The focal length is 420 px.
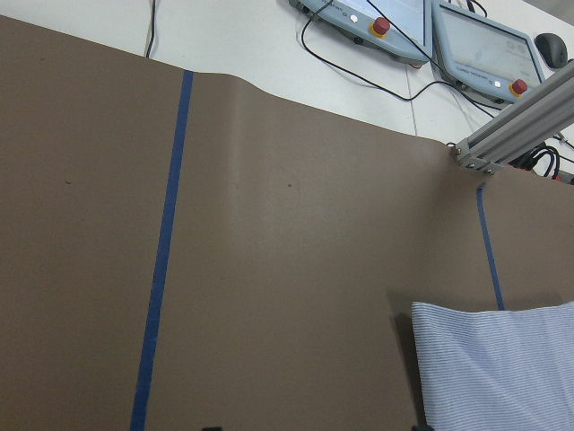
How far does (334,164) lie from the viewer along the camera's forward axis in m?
0.48

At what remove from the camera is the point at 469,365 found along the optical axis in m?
0.43

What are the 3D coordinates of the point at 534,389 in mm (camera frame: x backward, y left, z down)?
(-464, -277, 191)

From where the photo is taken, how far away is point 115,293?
1.106 feet

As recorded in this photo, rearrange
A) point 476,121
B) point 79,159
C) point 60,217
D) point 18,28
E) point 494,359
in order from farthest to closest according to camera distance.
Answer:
point 476,121, point 494,359, point 18,28, point 79,159, point 60,217

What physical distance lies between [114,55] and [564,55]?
43.96 inches

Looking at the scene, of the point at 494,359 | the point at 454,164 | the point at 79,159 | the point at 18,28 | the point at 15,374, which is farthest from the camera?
the point at 454,164

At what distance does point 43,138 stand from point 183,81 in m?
0.15

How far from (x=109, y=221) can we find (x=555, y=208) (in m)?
0.62

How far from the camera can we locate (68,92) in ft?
1.28

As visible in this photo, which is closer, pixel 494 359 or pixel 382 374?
pixel 382 374

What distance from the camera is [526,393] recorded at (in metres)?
0.46

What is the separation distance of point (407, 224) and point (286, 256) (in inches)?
6.60

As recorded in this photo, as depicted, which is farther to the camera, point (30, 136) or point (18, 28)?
point (18, 28)

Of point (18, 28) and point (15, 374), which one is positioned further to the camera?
point (18, 28)

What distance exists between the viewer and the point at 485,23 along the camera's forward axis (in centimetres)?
93.1

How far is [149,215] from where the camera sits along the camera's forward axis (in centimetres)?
37.3

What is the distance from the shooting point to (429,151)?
56.1 cm

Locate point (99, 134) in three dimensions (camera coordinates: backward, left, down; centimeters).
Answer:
(-38.5, 17.4, -7.7)

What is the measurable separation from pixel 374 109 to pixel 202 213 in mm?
433

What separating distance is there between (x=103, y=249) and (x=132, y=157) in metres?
0.09

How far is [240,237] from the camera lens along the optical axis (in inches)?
15.80

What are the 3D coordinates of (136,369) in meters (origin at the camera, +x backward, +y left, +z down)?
(-0.322, 0.116, 0.117)
